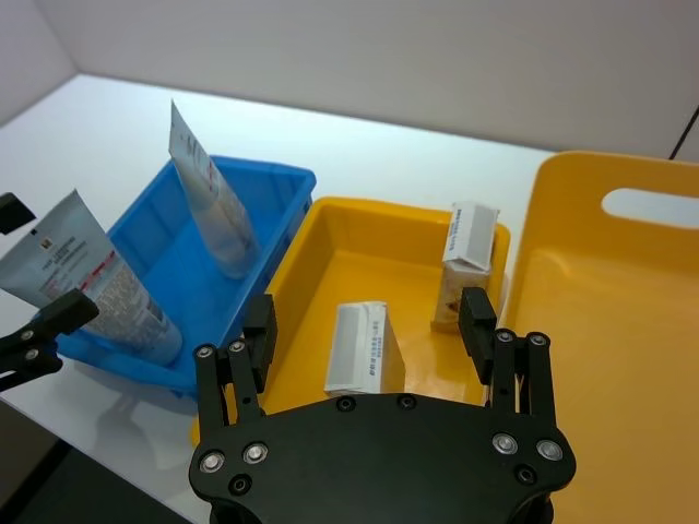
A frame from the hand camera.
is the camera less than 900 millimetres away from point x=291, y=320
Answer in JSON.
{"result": true}
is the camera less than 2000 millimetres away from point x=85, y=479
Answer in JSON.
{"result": true}
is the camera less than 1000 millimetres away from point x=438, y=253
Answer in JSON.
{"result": true}
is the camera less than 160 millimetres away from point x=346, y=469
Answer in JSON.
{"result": true}
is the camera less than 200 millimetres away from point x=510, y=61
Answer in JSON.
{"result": false}
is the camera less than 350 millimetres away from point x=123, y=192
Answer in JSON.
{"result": false}
